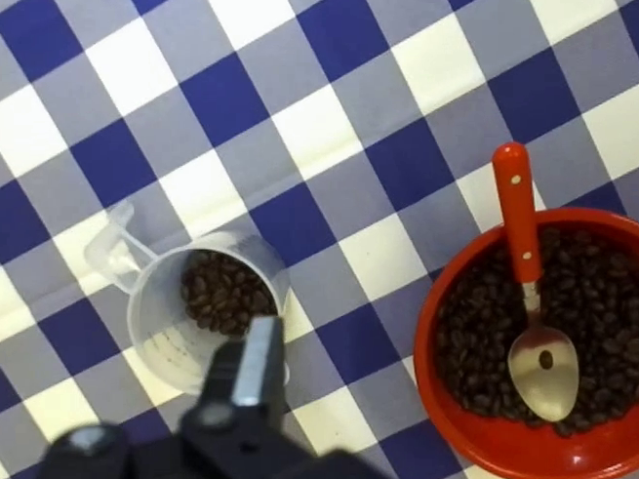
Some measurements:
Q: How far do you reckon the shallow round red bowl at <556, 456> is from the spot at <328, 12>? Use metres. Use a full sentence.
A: Going straight from the shallow round red bowl at <556, 456> to the spot at <328, 12> covers 0.297 metres.
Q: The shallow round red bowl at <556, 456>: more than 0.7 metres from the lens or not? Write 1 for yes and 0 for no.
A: 0
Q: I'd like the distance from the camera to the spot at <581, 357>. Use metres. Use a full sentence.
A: The depth of the spot at <581, 357> is 0.425 metres.
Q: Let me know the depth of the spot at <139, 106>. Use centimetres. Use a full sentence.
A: The range from the camera to the spot at <139, 106> is 44.7 centimetres.
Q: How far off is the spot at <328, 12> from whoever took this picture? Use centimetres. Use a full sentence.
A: Measured from the camera, the spot at <328, 12> is 42.2 centimetres away.
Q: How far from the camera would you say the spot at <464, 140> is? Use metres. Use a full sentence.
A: In camera coordinates, the spot at <464, 140> has a depth of 0.429 metres.
